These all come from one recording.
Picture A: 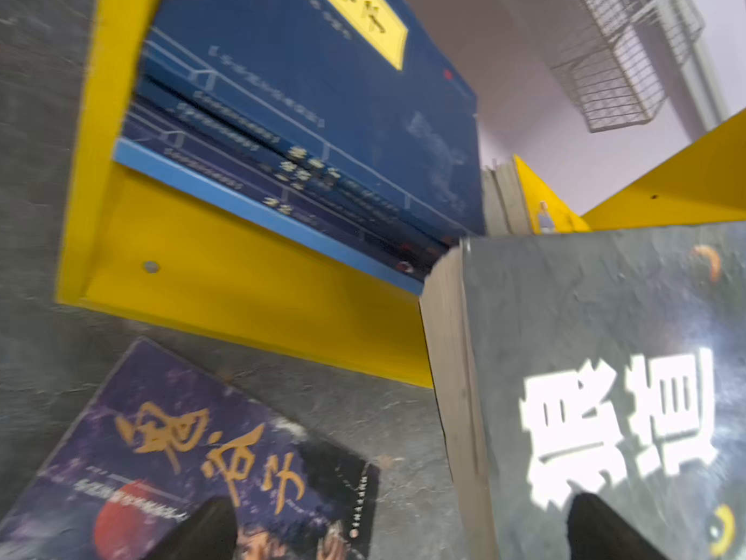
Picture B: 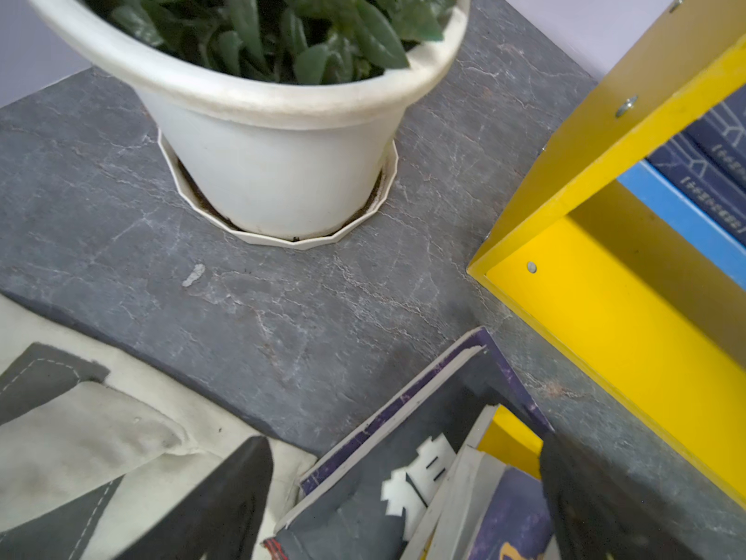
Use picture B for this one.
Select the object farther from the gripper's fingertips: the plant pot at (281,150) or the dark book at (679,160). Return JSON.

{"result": "dark book"}

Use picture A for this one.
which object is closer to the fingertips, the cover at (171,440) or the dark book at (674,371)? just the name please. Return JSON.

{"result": "dark book"}

